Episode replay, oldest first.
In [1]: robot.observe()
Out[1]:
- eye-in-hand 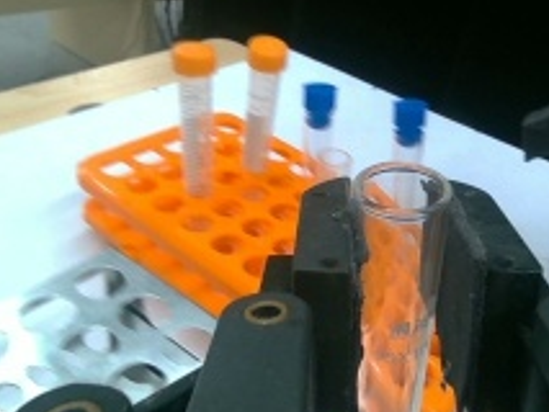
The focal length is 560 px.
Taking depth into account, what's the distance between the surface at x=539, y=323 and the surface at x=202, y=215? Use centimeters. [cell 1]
The distance is about 24.9 cm.
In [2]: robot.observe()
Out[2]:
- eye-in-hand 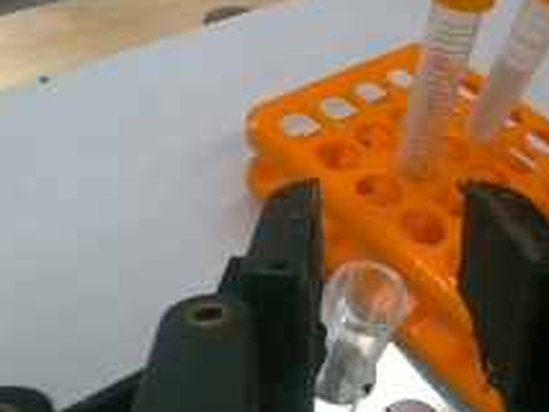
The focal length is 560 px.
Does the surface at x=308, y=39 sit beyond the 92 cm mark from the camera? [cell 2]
Nope.
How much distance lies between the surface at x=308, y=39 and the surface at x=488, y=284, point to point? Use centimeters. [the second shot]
~30.4 cm
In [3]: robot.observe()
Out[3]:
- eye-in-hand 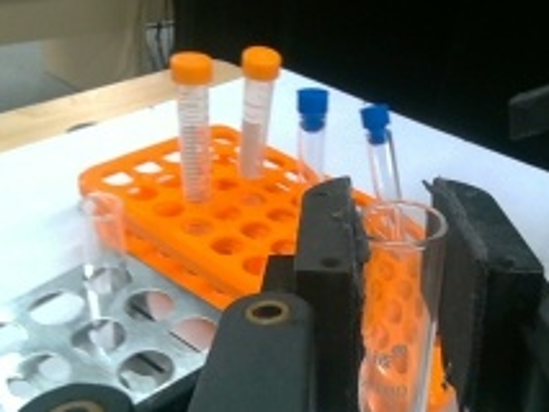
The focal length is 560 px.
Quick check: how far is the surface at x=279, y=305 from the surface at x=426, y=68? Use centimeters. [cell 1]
It comes to 122.7 cm.
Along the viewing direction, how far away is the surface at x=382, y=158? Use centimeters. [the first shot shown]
I'd estimate 47.5 cm.
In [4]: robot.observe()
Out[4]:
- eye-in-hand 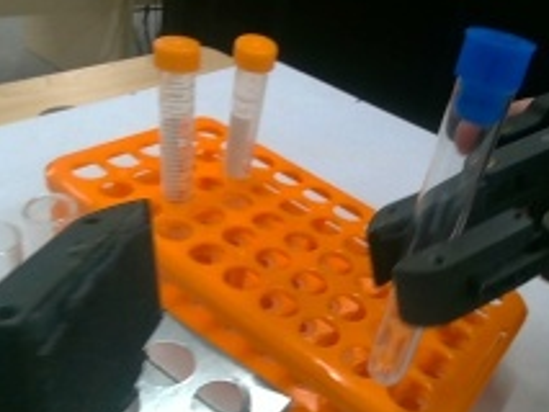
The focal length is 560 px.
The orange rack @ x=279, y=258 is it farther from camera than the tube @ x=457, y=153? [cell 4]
Yep.
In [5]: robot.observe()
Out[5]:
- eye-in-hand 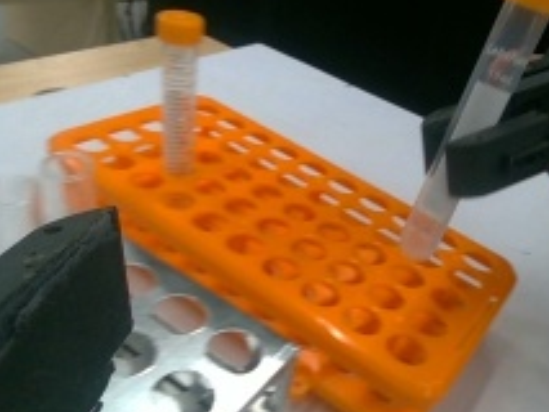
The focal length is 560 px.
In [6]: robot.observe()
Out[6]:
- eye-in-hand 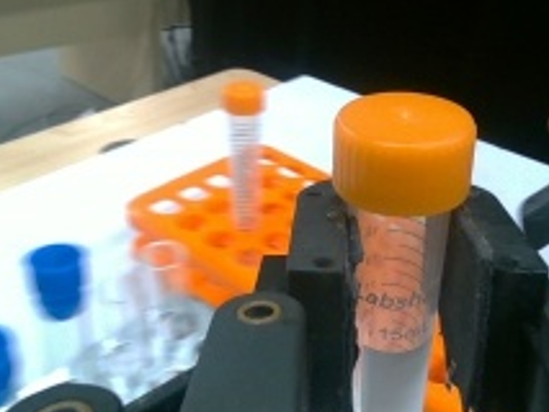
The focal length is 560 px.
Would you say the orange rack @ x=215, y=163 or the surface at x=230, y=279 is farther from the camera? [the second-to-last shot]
The more distant is the orange rack @ x=215, y=163.
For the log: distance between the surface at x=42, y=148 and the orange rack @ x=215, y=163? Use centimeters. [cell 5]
Roughly 13.8 cm in a straight line.
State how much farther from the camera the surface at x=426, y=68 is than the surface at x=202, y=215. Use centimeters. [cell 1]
The surface at x=426, y=68 sits 90.4 cm further back.
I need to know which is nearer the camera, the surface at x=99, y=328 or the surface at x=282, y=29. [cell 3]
the surface at x=99, y=328
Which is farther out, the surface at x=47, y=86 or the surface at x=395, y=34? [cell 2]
The surface at x=395, y=34.
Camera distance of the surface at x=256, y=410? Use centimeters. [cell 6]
5.5 cm from the camera.
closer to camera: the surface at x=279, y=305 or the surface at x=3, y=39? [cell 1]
It's the surface at x=279, y=305.
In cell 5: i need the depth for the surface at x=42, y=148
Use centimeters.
39.8 cm, roughly.
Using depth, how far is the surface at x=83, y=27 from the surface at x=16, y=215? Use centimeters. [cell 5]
Close to 187.2 cm.
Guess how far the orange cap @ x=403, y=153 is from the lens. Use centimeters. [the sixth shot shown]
Somewhere near 7.8 cm.
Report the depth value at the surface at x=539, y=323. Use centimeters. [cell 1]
Looks like 6.9 cm.
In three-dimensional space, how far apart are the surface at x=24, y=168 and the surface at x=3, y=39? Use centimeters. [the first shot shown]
Approximately 210.8 cm.
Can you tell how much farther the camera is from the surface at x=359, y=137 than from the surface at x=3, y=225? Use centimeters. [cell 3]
It's 16.4 cm farther away.
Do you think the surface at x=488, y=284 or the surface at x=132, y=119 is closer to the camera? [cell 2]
It looks like the surface at x=488, y=284 is nearer.
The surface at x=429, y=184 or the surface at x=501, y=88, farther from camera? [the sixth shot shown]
My answer is the surface at x=501, y=88.
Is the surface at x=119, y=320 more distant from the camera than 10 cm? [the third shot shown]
Yep.
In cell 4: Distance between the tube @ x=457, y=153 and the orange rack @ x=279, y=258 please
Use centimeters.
roughly 15.4 cm
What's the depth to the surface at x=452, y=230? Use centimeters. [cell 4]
That's 14.9 cm.
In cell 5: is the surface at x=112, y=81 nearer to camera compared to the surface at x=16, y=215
Nope.
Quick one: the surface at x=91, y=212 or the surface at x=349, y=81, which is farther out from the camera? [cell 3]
The surface at x=349, y=81 is deeper.
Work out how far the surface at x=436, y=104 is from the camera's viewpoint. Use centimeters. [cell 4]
Depth: 117.3 cm.
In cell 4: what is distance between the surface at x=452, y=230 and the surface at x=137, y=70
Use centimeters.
approx 52.1 cm
